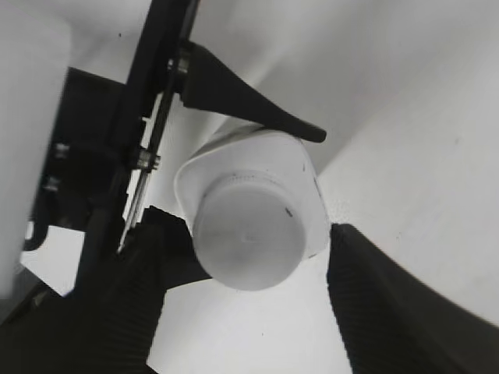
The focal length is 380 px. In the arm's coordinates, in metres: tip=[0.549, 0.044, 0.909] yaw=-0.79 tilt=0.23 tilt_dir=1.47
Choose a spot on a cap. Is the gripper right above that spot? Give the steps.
Cap: at (247, 234)
Where the gripper would land: (250, 243)
Error right in the image ≈ -0.001 m
Error up in the image ≈ 0.004 m
Image right, in the arm's axes = (cos(yaw), sin(yaw)) = (cos(-0.79), sin(-0.79)) = (0.704, -0.710)
Image up, in the arm's axes = (-sin(yaw), cos(yaw)) = (0.710, 0.704)
Move = error right · image right + error up · image up = -0.001 · (0.704, -0.710) + 0.004 · (0.710, 0.704) = (0.002, 0.004) m
Goal = tip + move = (0.549, 0.044) + (0.002, 0.004) = (0.551, 0.048) m
Length of the move = √(0.002² + 0.004²) = 0.004 m
Lined up (within 0.02 m)? 0.004 < 0.02, so yes
